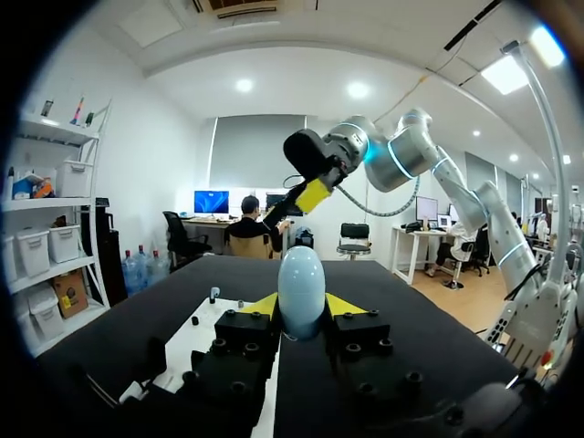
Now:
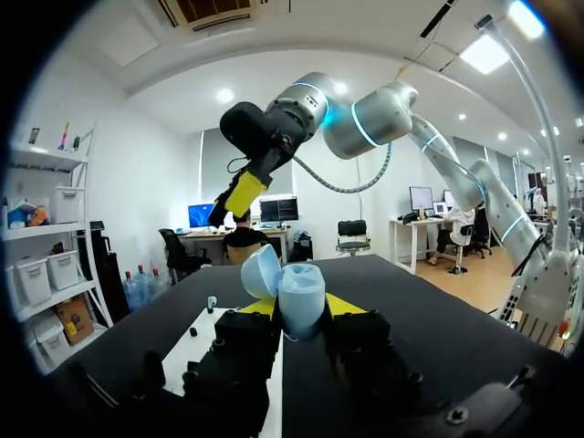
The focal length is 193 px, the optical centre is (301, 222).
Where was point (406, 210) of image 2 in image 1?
[410, 219]
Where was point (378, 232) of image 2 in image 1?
[380, 237]
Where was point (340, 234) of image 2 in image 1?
[343, 235]
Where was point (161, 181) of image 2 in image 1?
[171, 163]
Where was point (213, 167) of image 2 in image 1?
[224, 154]
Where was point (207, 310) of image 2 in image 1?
[209, 300]
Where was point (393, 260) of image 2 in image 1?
[392, 267]
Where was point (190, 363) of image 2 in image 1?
[194, 353]
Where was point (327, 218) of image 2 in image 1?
[331, 218]
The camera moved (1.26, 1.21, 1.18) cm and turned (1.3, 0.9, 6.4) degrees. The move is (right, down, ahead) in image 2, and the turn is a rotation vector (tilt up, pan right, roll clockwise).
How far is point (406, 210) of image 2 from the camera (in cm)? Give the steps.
Match in image 1: (410, 219)
Lens distortion: too large to triangulate
Depth ≈ 261.1 cm
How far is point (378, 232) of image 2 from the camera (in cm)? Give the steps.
Match in image 1: (380, 237)
Lens distortion: small
With the camera's turn undone = (380, 237) rotated by (-1.3, -0.9, -6.4) degrees = (378, 233)
Disparity in y = 233 - 232 = 1 px, too small to triangulate
Depth ≈ 266.8 cm
